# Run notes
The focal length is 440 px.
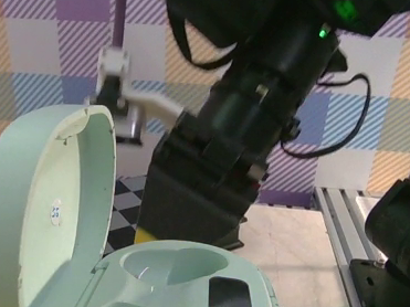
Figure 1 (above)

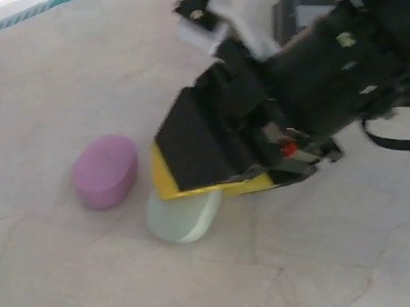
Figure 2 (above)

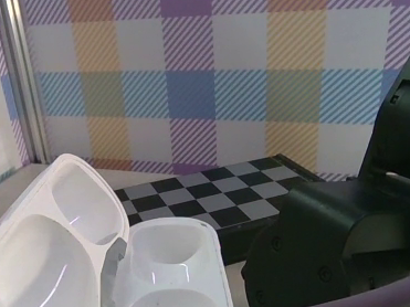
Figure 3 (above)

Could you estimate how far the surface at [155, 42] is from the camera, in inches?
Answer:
30.1 inches
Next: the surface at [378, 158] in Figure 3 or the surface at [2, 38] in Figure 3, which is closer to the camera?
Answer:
the surface at [378, 158] in Figure 3
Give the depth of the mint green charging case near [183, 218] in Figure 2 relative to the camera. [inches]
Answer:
11.0 inches
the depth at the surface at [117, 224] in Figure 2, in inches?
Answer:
11.8 inches
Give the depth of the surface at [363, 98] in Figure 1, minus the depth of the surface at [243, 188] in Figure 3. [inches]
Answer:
4.1 inches
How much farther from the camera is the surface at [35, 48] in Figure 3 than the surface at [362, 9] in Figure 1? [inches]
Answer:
22.3 inches
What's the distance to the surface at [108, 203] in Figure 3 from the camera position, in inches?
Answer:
3.6 inches
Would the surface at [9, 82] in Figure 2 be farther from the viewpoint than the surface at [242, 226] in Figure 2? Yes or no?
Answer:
yes
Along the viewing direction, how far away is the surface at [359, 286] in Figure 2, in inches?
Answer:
10.6 inches
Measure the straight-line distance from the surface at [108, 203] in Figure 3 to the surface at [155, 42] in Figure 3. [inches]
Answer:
27.8 inches
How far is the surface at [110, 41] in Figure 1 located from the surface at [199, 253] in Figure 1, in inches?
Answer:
25.2 inches
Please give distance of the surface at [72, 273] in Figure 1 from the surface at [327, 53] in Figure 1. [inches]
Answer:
9.1 inches
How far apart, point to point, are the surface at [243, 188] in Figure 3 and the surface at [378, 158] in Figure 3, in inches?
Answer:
14.3 inches
